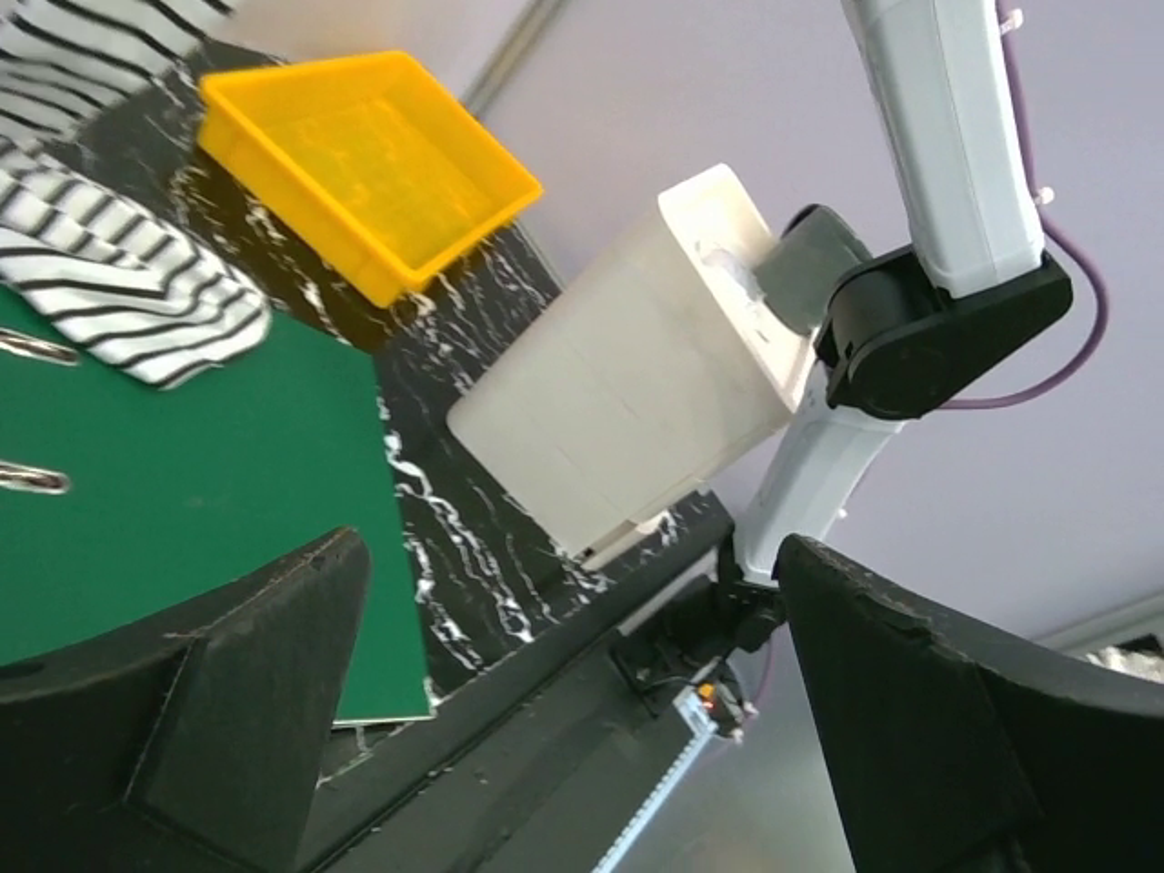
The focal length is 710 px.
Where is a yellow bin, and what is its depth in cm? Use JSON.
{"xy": [357, 150], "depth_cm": 80.2}
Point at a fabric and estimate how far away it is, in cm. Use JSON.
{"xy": [119, 280], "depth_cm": 40.0}
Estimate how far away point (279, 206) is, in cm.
64.3
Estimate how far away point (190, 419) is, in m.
0.428
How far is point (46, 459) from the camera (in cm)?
34.6
